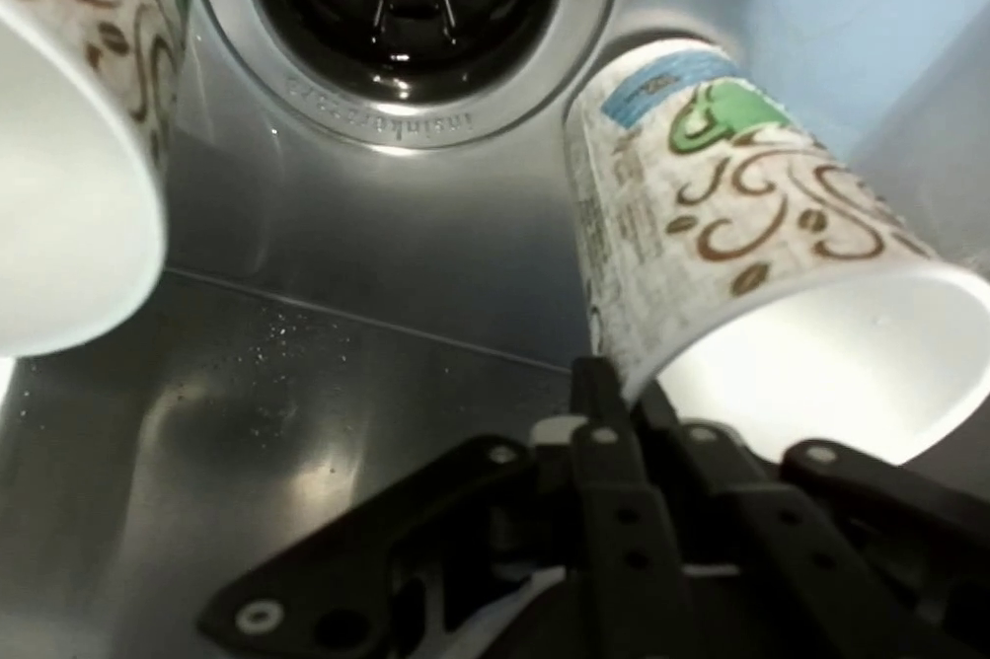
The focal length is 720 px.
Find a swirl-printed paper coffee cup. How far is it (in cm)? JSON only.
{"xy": [881, 355], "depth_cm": 16.3}
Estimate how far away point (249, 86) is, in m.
0.23
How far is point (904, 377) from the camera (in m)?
0.16
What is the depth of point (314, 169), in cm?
25.1
